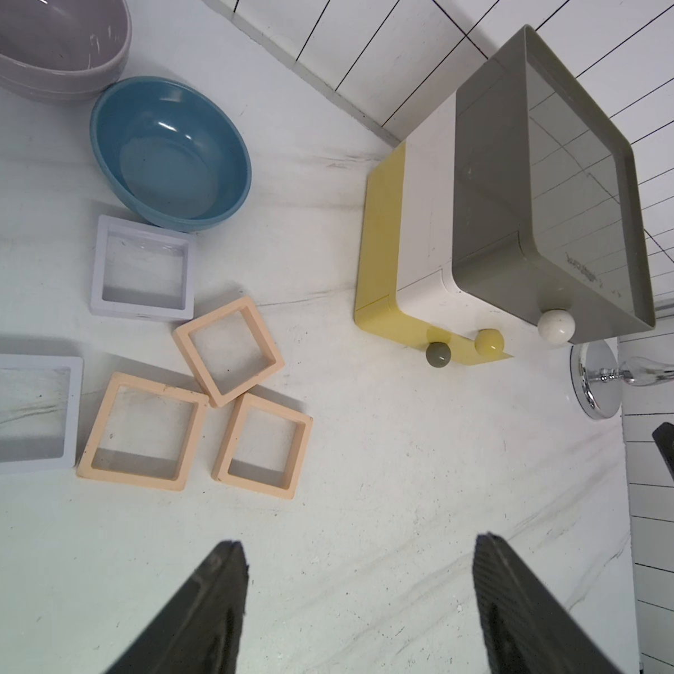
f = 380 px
On a centred gripper, which side is a bumper pad against the blue bowl near x=168, y=146 least needed, right or left?
Answer:
right
Measuring x from the photo's centre, increasing to the right, is the lilac bowl near x=45, y=48's horizontal error negative or positive?
Answer:
negative
